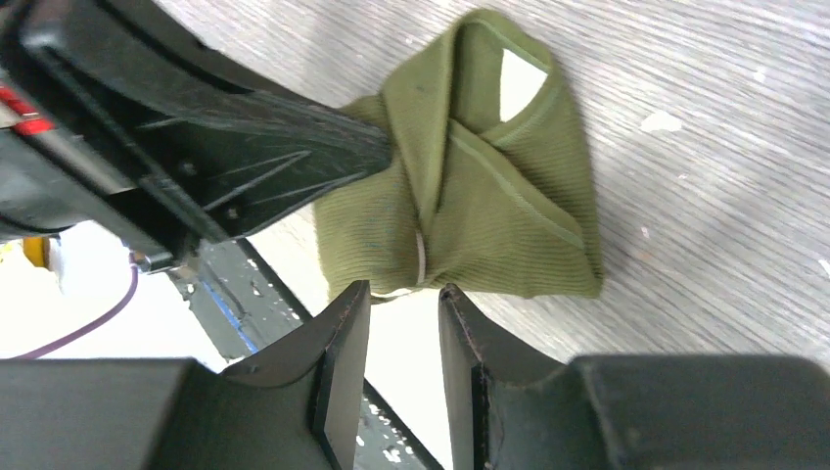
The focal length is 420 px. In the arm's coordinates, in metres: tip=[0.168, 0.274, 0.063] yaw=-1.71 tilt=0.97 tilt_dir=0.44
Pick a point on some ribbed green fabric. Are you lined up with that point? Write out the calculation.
Ribbed green fabric: at (483, 190)
Going straight down, the gripper lands at: (461, 274)
Gap right in the picture ≈ 0.008 m
Gap up in the picture ≈ 0.035 m
Picture right, in the arm's axes = (cos(yaw), sin(yaw)) = (cos(-1.71), sin(-1.71)) = (-0.139, -0.990)
Picture up, in the arm's axes = (-sin(yaw), cos(yaw)) = (0.990, -0.139)
Move = gap right · picture right + gap up · picture up = 0.008 · (-0.139, -0.990) + 0.035 · (0.990, -0.139) = (0.034, -0.013) m
New position = tip + move = (0.168, 0.274) + (0.034, -0.013) = (0.202, 0.261) m
Length of the move = √(0.034² + (-0.013)²) = 0.036 m
Lined up (within 0.02 m)? 0.036 ≥ 0.02, so no
